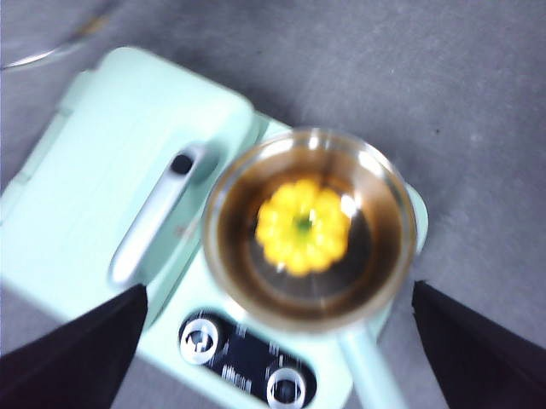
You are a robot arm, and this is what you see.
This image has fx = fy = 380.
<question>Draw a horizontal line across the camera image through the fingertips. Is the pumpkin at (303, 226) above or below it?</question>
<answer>above</answer>
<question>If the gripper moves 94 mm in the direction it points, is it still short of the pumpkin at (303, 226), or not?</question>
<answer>yes</answer>
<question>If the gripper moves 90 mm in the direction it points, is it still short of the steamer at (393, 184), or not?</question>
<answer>yes</answer>
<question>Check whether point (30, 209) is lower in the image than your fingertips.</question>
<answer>no</answer>
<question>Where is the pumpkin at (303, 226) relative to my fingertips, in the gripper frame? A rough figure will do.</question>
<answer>right by 2 cm / down by 6 cm / forward by 18 cm</answer>
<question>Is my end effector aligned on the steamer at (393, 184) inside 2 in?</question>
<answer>no</answer>
